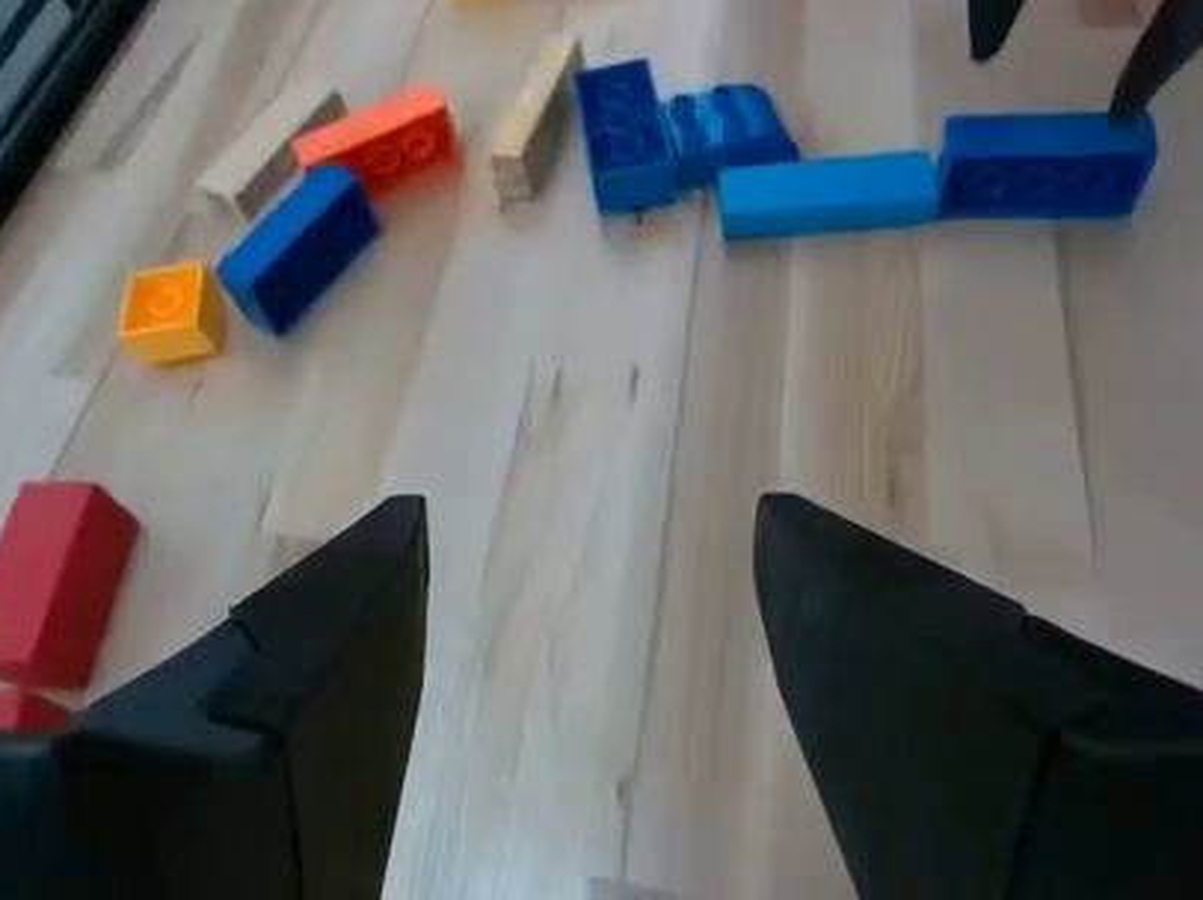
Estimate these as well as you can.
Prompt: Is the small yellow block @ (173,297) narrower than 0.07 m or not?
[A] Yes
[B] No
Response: A

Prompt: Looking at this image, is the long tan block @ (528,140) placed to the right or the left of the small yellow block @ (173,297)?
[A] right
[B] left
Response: A

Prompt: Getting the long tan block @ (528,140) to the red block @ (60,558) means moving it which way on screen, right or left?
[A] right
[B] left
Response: B

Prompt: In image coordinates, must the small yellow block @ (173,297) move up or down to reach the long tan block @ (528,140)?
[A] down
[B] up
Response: B

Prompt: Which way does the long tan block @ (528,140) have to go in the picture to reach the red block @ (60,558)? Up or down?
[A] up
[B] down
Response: B

